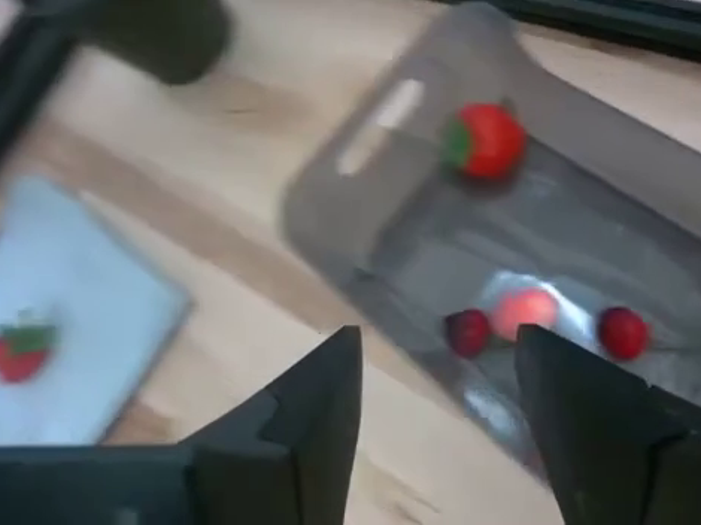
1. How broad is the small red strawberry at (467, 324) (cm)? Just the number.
2.3
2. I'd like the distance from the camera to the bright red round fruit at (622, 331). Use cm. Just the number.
21.0
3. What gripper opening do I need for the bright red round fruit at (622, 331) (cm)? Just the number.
2.4
